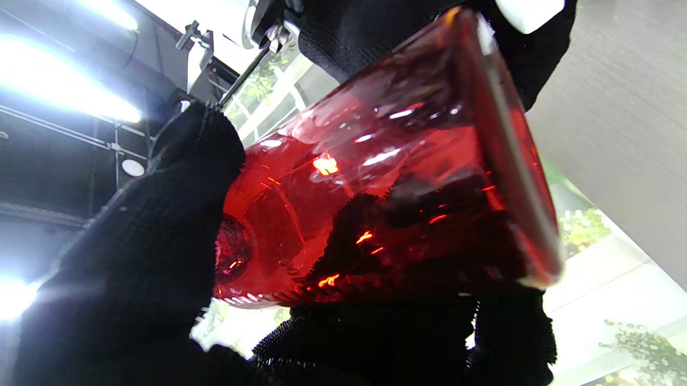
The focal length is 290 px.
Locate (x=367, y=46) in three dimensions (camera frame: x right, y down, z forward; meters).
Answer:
(0.016, -0.078, 0.144)

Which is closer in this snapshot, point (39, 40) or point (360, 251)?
point (360, 251)

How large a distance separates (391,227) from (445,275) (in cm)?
1.7

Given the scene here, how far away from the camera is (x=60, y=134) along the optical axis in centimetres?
239.3

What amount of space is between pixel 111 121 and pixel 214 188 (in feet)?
11.416

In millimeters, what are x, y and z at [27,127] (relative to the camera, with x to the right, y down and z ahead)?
(-2368, -595, 2211)

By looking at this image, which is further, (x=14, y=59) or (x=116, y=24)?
(x=116, y=24)

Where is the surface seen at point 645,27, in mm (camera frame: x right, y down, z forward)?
(170, -97, 156)

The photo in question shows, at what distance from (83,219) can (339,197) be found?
3052mm

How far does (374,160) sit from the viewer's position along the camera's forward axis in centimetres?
7.0

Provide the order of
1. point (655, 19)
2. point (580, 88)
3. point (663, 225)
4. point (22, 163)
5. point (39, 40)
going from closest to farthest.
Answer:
1. point (655, 19)
2. point (580, 88)
3. point (663, 225)
4. point (22, 163)
5. point (39, 40)

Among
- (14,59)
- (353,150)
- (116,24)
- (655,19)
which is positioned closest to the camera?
(353,150)

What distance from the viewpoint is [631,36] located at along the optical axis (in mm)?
168

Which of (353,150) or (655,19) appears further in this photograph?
(655,19)

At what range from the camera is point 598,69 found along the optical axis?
211mm

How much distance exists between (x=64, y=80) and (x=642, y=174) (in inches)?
124.93

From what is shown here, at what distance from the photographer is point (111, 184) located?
2.627 meters

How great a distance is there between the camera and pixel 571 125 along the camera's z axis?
30.1cm

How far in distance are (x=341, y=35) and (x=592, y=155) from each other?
0.308m

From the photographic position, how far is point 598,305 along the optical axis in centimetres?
37.0

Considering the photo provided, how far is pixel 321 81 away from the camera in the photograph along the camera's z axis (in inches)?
33.35

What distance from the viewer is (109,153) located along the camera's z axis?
2696 mm

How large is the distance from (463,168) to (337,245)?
0.038 m
